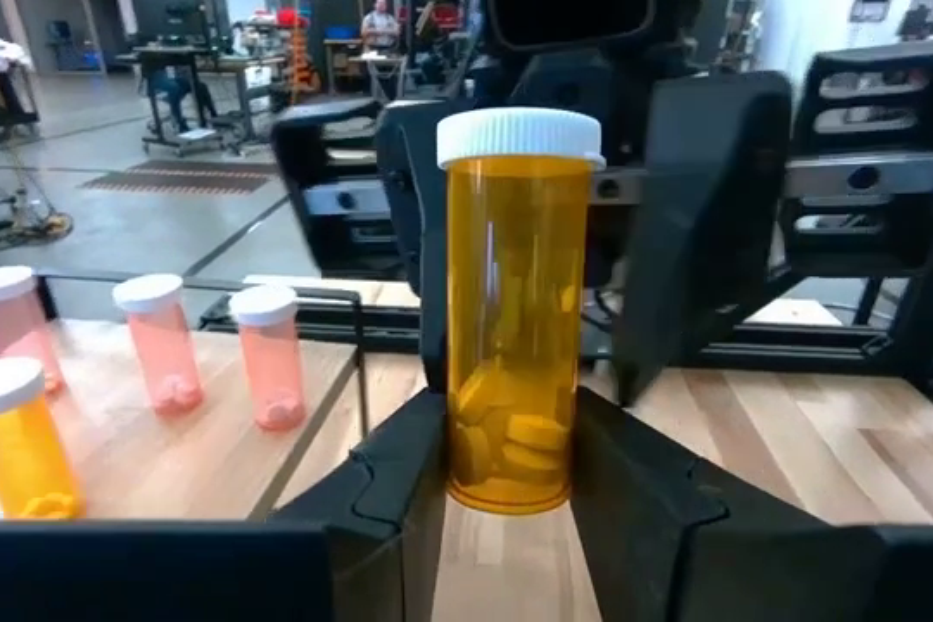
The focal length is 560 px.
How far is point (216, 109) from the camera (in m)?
5.28
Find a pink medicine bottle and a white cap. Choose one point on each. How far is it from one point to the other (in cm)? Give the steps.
Pink medicine bottle: pixel (145, 296), depth ≈ 24.6 cm
White cap: pixel (491, 130), depth ≈ 8.5 cm
Offset in the image plane ≈ 14.6 cm
Depth offset = 24.6 − 8.5 = 16.1 cm
Straight-line distance = √(offset in the image plane² + depth offset²) = √(14.6² + 16.1²) = 21.7 cm
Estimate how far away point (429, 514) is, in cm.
7.3
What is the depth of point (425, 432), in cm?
8.1
